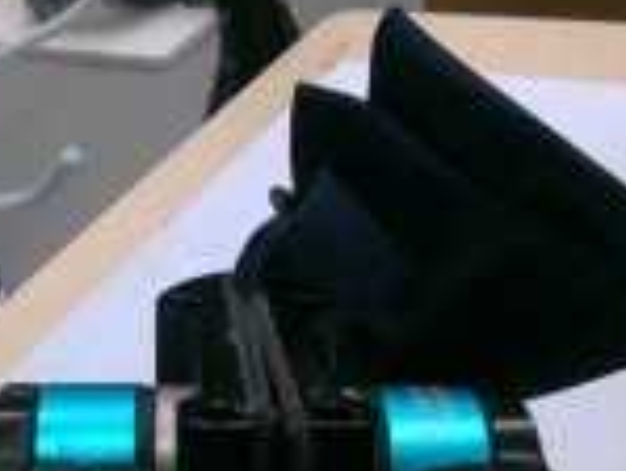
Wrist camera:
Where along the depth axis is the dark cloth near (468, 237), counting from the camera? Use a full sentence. The camera's distance to the dark cloth near (468, 237) comes out to 4.9 inches.
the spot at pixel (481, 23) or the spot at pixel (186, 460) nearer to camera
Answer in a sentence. Of the spot at pixel (481, 23) and the spot at pixel (186, 460), the one in front from the camera's view is the spot at pixel (186, 460).
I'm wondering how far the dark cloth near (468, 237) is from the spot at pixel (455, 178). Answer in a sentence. The spot at pixel (455, 178) and the dark cloth near (468, 237) sit about 0.3 inches from each other.
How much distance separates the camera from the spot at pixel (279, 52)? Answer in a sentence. Relative to the camera, the spot at pixel (279, 52) sits at a depth of 59.5 inches.
